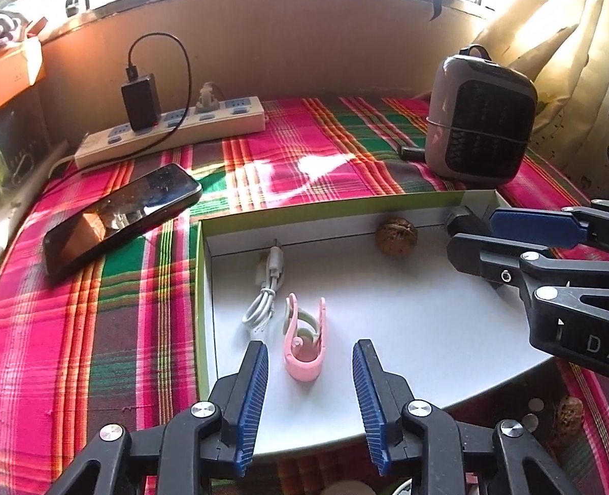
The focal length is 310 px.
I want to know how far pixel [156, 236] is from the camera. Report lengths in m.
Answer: 0.234 metres.
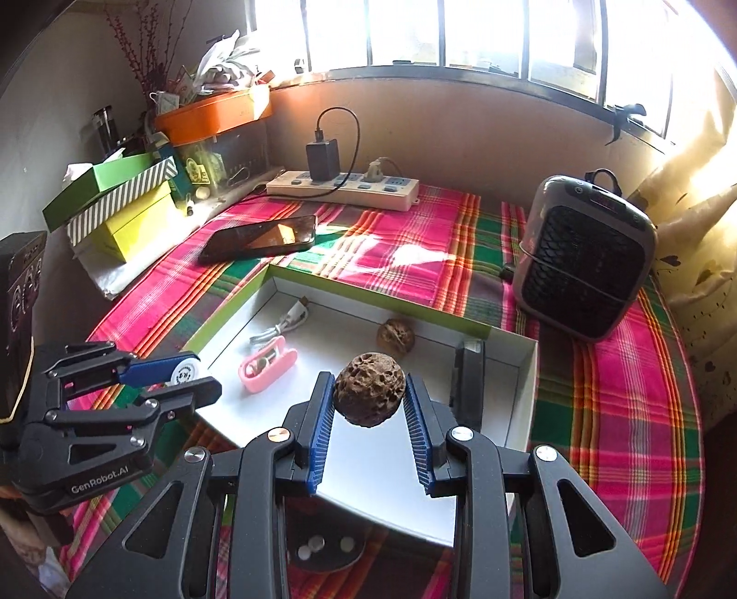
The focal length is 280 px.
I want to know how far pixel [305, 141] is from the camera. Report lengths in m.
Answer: 0.536 metres.
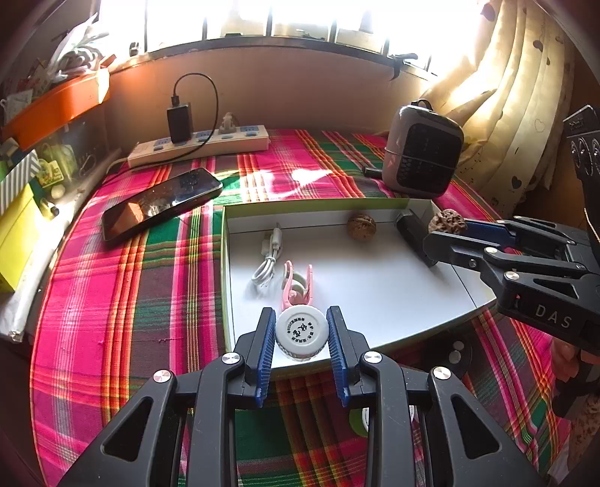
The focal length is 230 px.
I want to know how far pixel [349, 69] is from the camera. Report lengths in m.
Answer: 0.389 metres.
